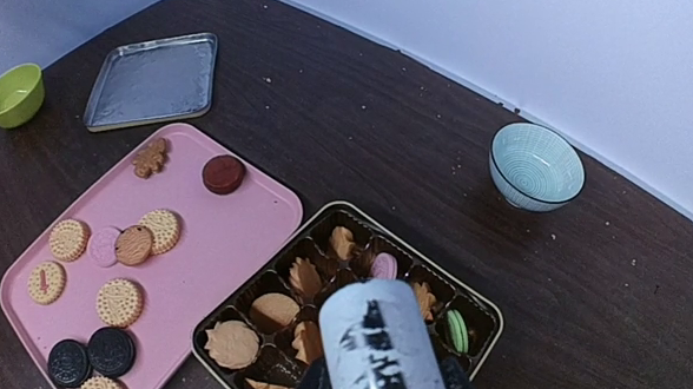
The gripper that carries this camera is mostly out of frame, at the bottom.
(1) Figure out the distance from the fingertips to the tan cookie at column 47, row 281. Measure in millimetres.
Solution: 395
(2) How far ahead, along the approach direction, is the pink tray at column 236, row 231 from the gripper fingers? Measure in millimetres.
Solution: 249
(3) Is the pink tray at column 236, row 231 left or right of the robot hand?
Solution: left
